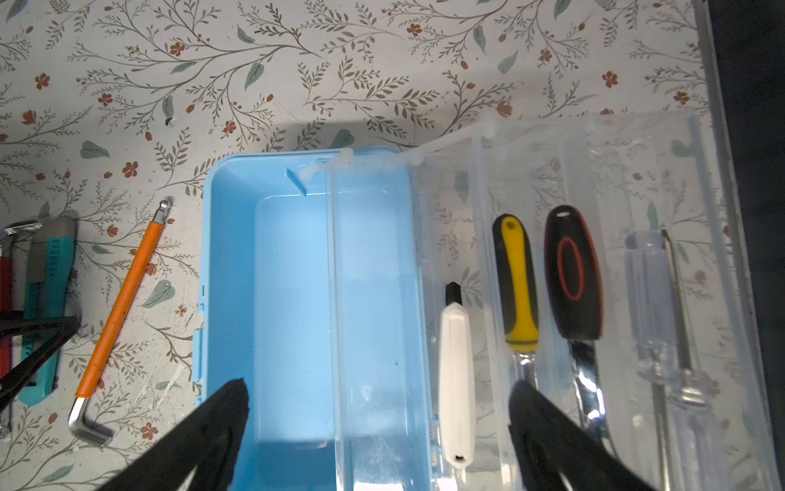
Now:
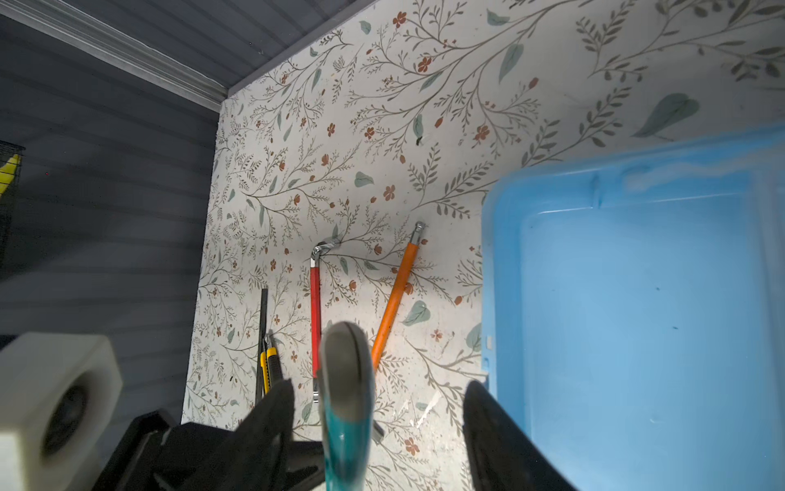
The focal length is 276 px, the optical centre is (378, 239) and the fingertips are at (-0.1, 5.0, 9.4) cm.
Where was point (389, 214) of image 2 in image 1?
[129, 192]
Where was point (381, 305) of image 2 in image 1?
[114, 291]
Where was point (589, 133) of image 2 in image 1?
[302, 144]
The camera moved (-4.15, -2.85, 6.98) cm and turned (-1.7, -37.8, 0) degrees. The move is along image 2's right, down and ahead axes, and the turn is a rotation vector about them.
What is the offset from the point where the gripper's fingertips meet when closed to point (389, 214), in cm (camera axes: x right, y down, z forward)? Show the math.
Same point in image 1: (129, 192)
Lens distortion: small
Without the rotation = (129, 192) rotated by (1.7, 37.8, 0) degrees = (357, 196)
Shift in x = 357 - 389 = -32 px
Pixels from centre = 357 - 378 = -21 px
Depth = (focal length * move right - pixels from centre * move ahead) / shift = (276 * (-4.15) - (-21) * 6.98) / (-32) = (-1145.4 - (-146.58)) / (-32) = -998.82 / (-32) = 31.2 cm
Right of the camera: about 1.2 cm
Down from the camera: about -2.6 cm
From the fingertips = (right, down, depth) - fingertips = (1.2, -2.6, 31.2) - (-0.1, 5.0, 9.4) = (1.3, -7.6, 21.8) cm
If I closed now, would that point be between the fingertips? no
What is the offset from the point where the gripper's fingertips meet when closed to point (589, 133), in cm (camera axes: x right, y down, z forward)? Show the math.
Same point in image 1: (302, 144)
Lens distortion: small
Without the rotation = (302, 144) rotated by (1.7, 37.8, 0) degrees = (492, 130)
Shift in x = 492 - 589 = -97 px
Pixels from centre = 492 - 378 = 114 px
Depth = (focal length * move right - pixels from centre * move ahead) / shift = (276 * (-4.15) - 114 * 6.98) / (-97) = (-1145.4 - 795.72) / (-97) = -1941.12 / (-97) = 20.0 cm
Right of the camera: about 15.4 cm
Down from the camera: about -7.3 cm
From the fingertips = (right, down, depth) - fingertips = (15.4, -7.3, 20.0) - (-0.1, 5.0, 9.4) = (15.5, -12.3, 10.6) cm
If I closed now, would that point be between the fingertips? no
